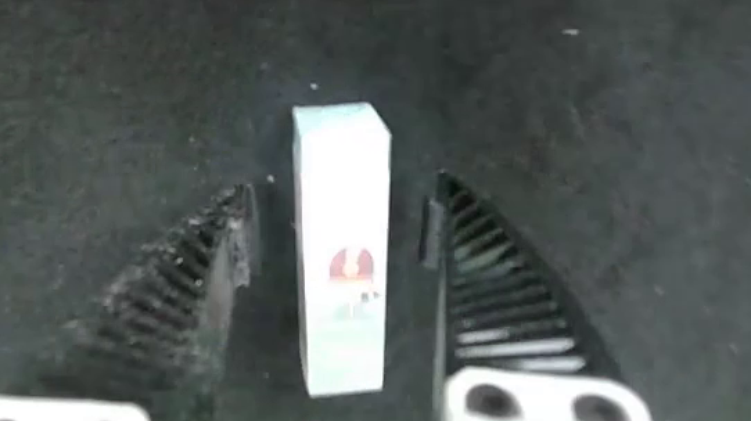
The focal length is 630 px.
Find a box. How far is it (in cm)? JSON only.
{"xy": [341, 141], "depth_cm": 12.4}
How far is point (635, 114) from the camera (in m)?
0.147
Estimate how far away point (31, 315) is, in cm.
14.4
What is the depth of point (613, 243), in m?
0.161
